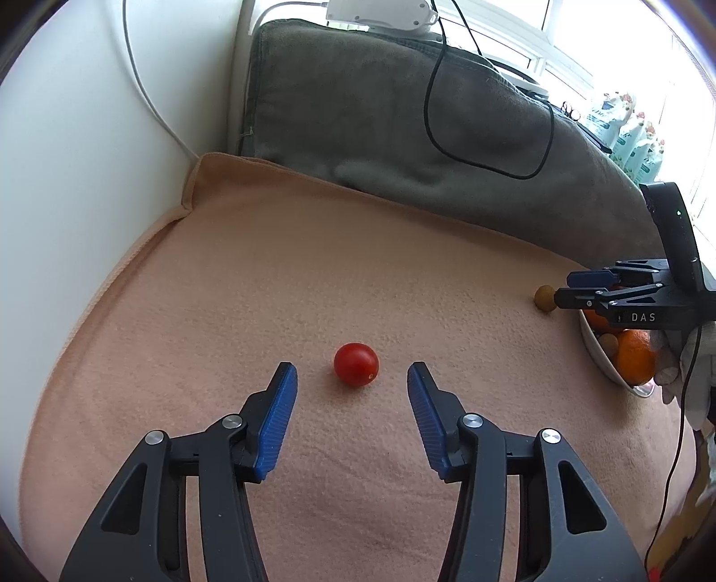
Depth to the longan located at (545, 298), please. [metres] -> Approximately 0.232 metres.
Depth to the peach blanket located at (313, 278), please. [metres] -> Approximately 0.202 metres.
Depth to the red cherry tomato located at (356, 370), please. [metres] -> Approximately 0.139 metres.
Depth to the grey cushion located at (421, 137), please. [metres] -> Approximately 0.238 metres.
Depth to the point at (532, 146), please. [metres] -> Approximately 0.222 metres.
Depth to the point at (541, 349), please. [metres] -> Approximately 0.203 metres.
